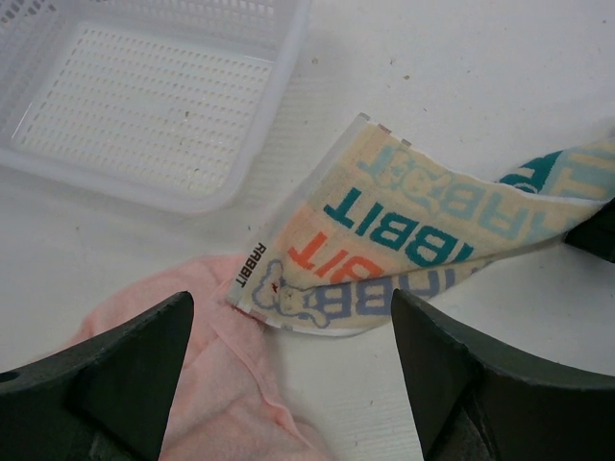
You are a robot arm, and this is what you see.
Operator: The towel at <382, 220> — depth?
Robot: The towel at <382, 220> sits 37.7 cm from the camera.
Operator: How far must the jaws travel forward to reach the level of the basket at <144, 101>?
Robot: The forward offset of the basket from the gripper's fingertips along the gripper's axis is 32.3 cm.
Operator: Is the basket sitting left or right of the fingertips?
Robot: Relative to the end effector, the basket falls on the left.
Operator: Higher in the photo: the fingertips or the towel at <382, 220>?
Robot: The towel at <382, 220> is higher in the photo.
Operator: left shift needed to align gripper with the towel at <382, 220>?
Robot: nope
